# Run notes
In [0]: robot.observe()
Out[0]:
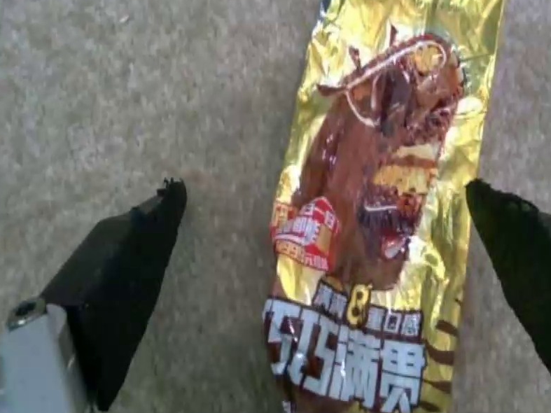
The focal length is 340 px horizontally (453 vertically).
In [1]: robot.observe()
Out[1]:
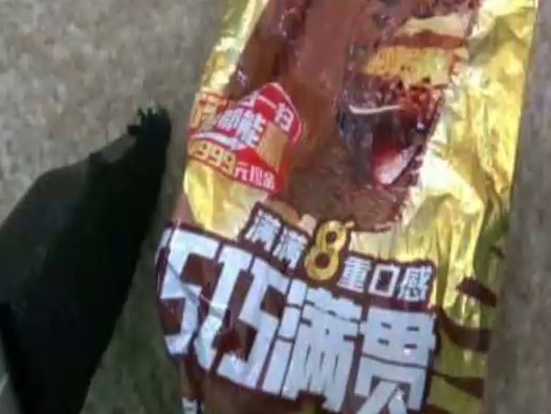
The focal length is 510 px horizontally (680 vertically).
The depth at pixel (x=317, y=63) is 11cm.
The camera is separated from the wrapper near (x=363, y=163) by 10cm.
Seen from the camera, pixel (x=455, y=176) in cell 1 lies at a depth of 10cm.
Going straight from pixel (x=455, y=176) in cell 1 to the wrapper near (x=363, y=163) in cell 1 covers 2cm.
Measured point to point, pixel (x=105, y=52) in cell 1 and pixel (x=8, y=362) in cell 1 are 7cm apart.
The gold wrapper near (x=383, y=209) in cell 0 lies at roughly 12cm from the camera.
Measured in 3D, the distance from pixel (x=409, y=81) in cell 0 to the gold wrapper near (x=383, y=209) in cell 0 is 4cm.
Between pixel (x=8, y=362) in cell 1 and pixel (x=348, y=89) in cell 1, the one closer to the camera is pixel (x=8, y=362) in cell 1.
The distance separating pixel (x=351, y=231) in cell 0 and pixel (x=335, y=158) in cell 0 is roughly 2cm.
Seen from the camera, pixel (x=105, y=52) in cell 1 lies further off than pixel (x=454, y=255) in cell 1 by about 3cm.
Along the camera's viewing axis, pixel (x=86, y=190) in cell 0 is 12cm out.
